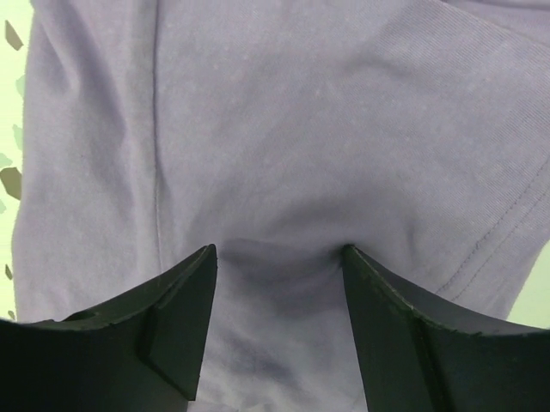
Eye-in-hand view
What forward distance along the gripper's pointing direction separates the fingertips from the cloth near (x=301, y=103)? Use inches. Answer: Measured along the approach axis, the fingertips are short of the cloth near (x=301, y=103) by 1.8 in.
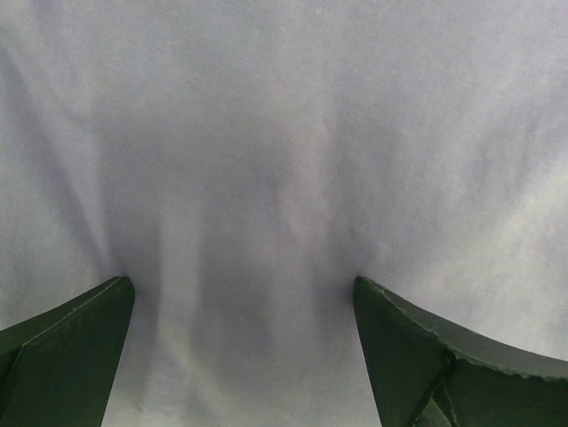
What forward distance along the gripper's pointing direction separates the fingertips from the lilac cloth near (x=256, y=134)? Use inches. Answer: Measured along the approach axis, the fingertips are short of the lilac cloth near (x=256, y=134) by 1.5 in.
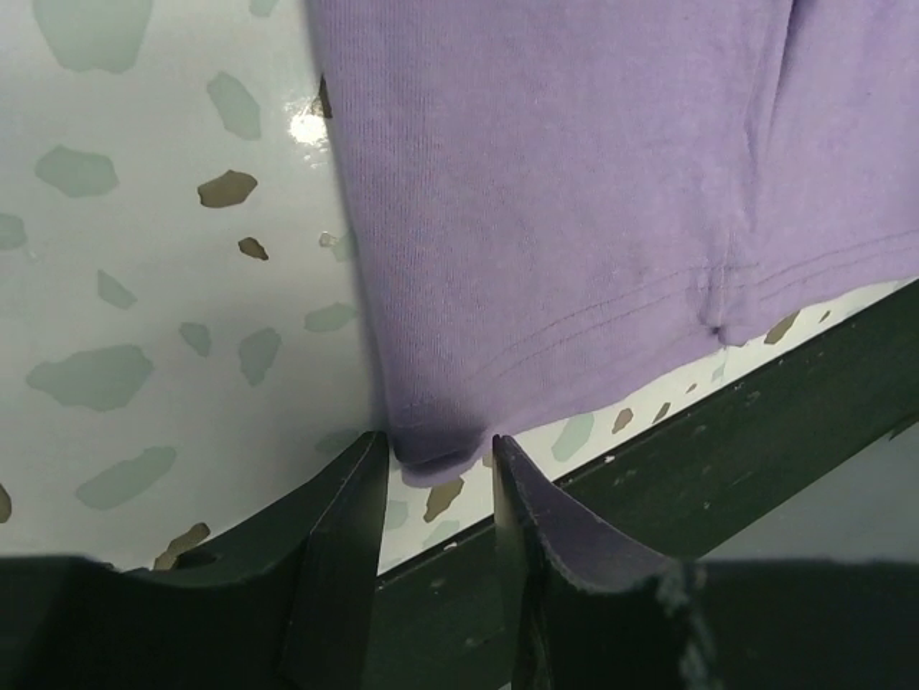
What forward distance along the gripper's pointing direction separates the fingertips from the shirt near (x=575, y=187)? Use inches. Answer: Measured along the approach axis, the fingertips are short of the shirt near (x=575, y=187) by 1.5 in.
